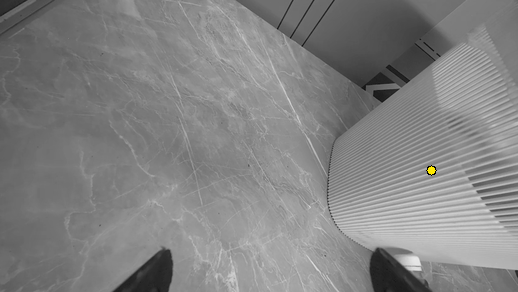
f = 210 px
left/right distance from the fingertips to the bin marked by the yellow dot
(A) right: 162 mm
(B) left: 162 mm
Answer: A
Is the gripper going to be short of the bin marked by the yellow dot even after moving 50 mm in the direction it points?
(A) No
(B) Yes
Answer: B
